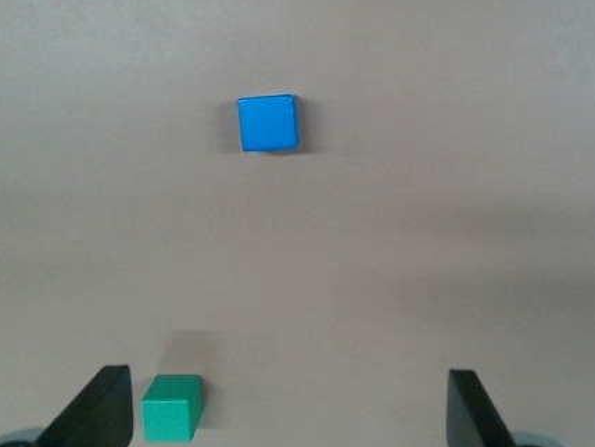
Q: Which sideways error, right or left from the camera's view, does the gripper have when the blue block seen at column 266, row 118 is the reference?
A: Right
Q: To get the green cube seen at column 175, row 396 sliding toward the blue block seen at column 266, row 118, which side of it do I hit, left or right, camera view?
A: Left
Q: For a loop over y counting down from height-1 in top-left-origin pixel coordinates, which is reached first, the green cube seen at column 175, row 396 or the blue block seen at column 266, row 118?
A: The green cube
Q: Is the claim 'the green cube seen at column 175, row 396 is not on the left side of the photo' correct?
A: No
